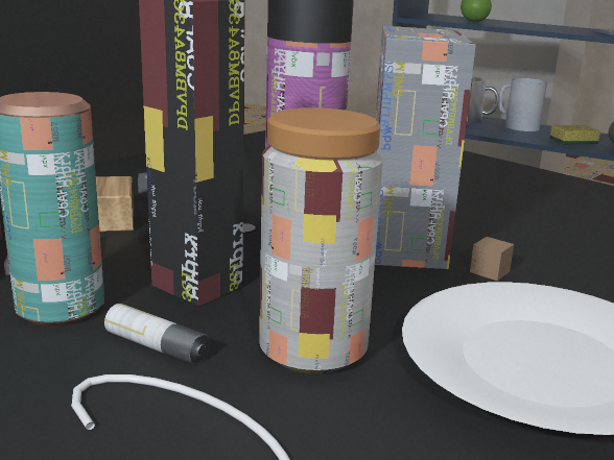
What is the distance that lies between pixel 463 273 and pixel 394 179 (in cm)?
9.1

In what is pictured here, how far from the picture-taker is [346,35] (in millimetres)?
633

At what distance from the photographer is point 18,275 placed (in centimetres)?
43.6

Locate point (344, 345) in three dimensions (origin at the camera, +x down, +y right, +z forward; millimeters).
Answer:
(64, 21, 396)

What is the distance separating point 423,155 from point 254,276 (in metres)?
0.151

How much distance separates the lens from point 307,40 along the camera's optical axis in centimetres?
61.7

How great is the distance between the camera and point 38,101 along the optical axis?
0.413m

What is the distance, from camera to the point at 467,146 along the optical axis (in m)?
2.159

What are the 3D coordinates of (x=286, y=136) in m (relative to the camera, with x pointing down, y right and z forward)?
(-0.047, -0.010, 0.359)

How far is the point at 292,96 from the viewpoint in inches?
25.06

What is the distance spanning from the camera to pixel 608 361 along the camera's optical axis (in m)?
0.418

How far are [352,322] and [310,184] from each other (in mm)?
85

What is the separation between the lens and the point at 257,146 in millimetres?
877

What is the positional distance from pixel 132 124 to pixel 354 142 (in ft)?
2.395

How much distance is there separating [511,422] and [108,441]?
201 mm

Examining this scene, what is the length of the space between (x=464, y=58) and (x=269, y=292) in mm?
222

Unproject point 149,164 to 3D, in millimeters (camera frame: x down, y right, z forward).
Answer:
(-42, -101, 470)

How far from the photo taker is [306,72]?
62.7 centimetres
